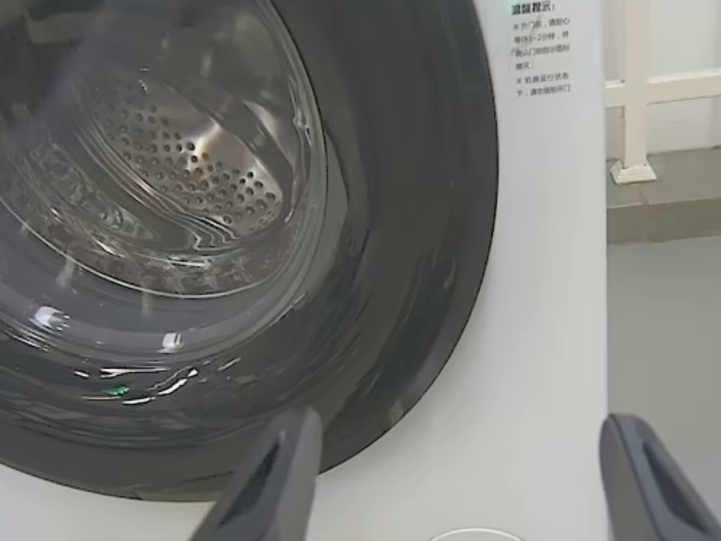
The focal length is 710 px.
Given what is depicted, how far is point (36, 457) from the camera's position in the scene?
0.50 meters

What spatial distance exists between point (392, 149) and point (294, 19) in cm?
7.7

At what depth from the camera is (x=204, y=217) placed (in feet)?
1.60

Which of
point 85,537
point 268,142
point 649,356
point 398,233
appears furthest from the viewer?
point 649,356

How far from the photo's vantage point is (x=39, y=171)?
49.3cm

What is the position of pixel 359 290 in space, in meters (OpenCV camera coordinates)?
(0.000, 0.012, 0.407)

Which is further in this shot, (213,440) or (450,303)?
(213,440)

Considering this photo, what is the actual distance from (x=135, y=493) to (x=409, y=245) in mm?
275

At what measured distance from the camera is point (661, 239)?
3.814ft

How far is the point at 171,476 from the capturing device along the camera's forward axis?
482 mm

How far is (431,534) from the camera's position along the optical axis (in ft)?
1.74

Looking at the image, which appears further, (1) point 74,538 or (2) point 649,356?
(2) point 649,356

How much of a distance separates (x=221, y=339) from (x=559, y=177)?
243 mm

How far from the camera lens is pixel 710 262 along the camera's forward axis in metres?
1.06

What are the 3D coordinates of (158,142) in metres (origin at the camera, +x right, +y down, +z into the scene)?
(-0.127, -0.080, 0.472)

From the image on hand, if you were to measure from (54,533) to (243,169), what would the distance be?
345 millimetres

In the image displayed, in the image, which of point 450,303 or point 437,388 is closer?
point 450,303

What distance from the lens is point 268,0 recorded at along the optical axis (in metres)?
0.37

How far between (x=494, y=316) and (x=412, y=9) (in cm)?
19.5

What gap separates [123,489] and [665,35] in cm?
106.4

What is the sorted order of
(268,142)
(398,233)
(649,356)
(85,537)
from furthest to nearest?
(649,356) → (85,537) → (268,142) → (398,233)

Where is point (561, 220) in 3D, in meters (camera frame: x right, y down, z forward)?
(0.115, -0.028, 0.400)

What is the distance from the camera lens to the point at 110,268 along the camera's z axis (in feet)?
1.67
